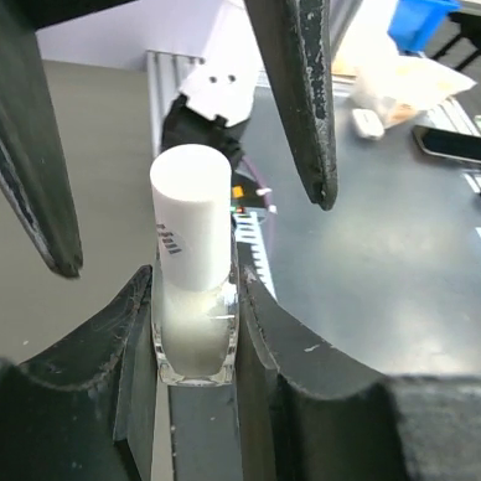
From the lens, the white cap at <191, 174> is about 3.5 inches away.
The real-world width of the white cap at <191, 174> is close to 0.6 inches.
